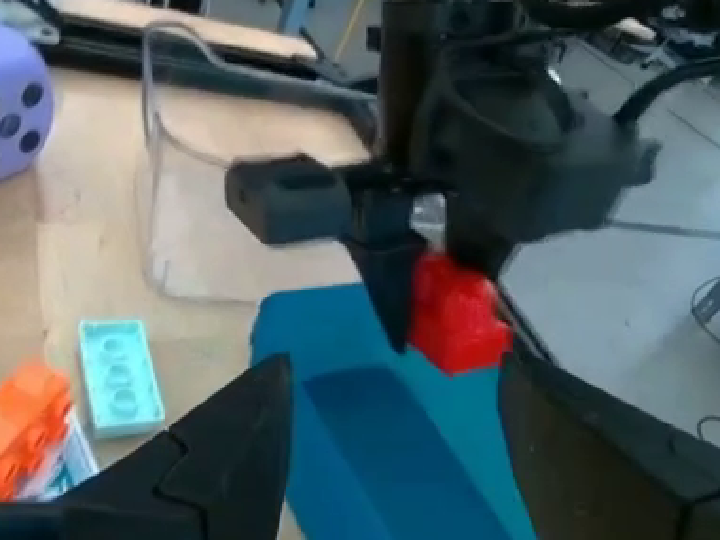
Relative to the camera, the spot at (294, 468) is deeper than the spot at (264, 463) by 19 cm.
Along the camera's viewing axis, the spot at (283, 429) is 9 cm out.
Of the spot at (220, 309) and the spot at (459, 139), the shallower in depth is the spot at (459, 139).
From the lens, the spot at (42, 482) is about 23 cm away.
